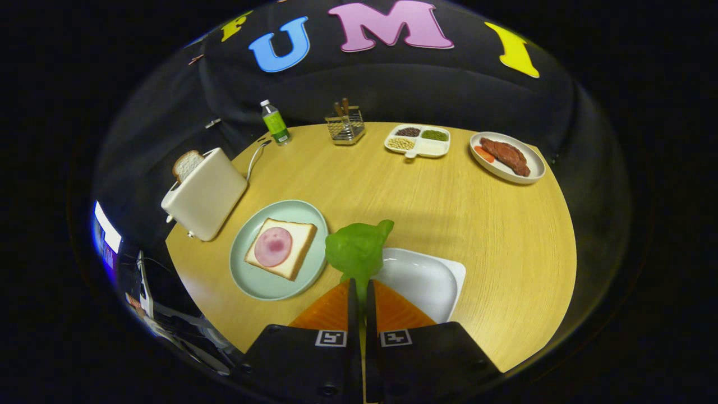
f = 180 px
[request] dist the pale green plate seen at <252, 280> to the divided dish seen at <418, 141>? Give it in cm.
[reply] 48.5 cm.
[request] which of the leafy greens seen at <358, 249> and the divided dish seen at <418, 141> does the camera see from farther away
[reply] The divided dish.
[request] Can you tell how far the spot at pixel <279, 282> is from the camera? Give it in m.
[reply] 0.244 m.
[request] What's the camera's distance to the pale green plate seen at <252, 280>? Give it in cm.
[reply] 24.4 cm.
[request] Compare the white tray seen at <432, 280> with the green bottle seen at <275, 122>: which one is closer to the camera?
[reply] The white tray.
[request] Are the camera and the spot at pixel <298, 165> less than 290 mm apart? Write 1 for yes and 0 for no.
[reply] 0
